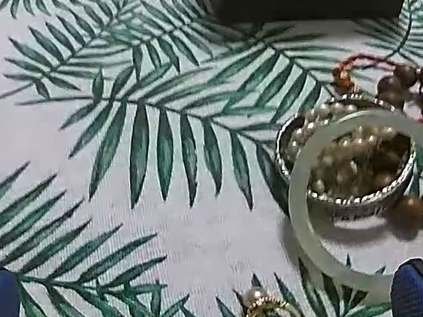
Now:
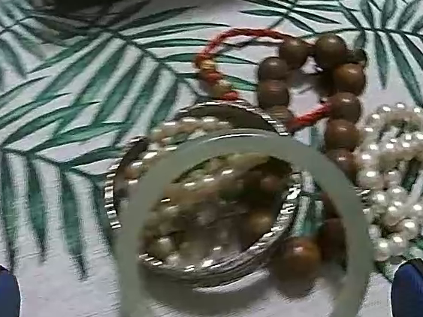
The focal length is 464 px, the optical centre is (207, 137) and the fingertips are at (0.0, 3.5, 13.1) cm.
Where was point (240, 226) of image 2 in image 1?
[369, 183]
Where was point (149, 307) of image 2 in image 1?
[308, 226]
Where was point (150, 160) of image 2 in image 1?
[310, 128]
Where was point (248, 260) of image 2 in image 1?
[378, 200]
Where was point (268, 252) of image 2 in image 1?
[391, 199]
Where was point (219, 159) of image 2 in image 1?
[365, 130]
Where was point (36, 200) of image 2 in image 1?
[213, 151]
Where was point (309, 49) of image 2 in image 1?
[416, 74]
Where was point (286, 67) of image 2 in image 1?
[400, 85]
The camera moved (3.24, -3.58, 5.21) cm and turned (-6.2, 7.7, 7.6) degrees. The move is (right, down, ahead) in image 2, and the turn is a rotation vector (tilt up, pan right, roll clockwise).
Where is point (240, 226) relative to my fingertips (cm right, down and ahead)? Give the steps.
Same point in image 1: (369, 183)
Lens distortion: small
With the camera's turn undone = (369, 183) rotated by (6.2, -7.7, -7.6) degrees = (303, 115)
Parallax in y = 115 - 226 = -111 px
Pixels from centre = 115 - 137 = -22 px
Depth = (focal length * move down - pixels from centre * move ahead) / parallax = (464 * (-3.58) - (-22) * 5.21) / (-111) = (-1661.12 - (-114.62)) / (-111) = -1546.5 / (-111) = 13.9 cm
Right of the camera = (x - centre x) * depth / focal length = (240 - 207) * 13.9 / 464 = 1.0 cm
Down from the camera = (y - centre y) * depth / focal length = (226 - 137) * 13.9 / 464 = 2.7 cm
Offset = (right, down, depth) - fingertips = (1.0, 2.7, 13.9) - (0.0, 3.5, 13.1) = (1.0, -0.8, 0.8) cm
Would the fingertips close on that exact spot? maybe
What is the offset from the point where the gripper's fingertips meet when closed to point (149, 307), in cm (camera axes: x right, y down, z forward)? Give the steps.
Same point in image 1: (308, 226)
Lens distortion: significant, but it mostly cancels in the depth
With the camera's turn undone = (308, 226) rotated by (6.2, -7.7, -7.6) degrees = (251, 164)
Parallax in y = 164 - 307 = -143 px
Pixels from centre = 164 - 137 = 27 px
Depth = (focal length * move down - pixels from centre * move ahead) / parallax = (464 * (-3.58) - 27 * 5.21) / (-143) = (-1661.12 - 140.67) / (-143) = -1801.79 / (-143) = 12.6 cm
Right of the camera ~ -1.6 cm
Down from the camera ~ 4.9 cm
Offset = (right, down, depth) - fingertips = (-1.6, 4.9, 12.6) - (0.0, 3.5, 13.1) = (-1.6, 1.4, -0.5) cm
Would the fingertips close on that exact spot? maybe
